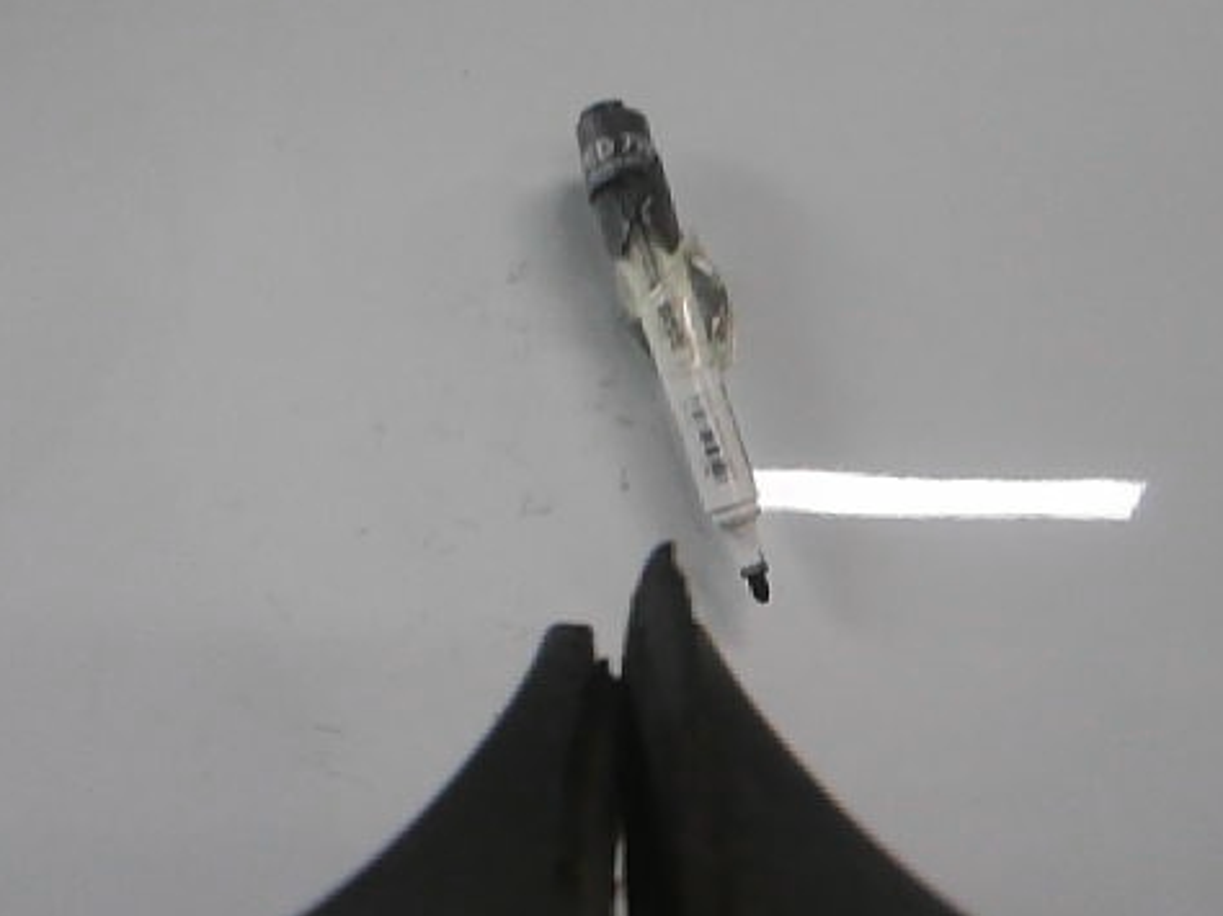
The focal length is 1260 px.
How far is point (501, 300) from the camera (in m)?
0.349
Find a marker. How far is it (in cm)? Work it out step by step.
Location: (672, 295)
Opposite edges: (596, 107), (760, 511)
Apparent span = √((760 - 596)² + (511 - 107)²) = 436 px
Physical span ≈ 11.2 cm
Depth = focal length · physical span / apparent span = 1260 · 11.2 / 436 = 32.4 cm
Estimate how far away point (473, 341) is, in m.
0.347
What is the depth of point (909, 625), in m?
0.338
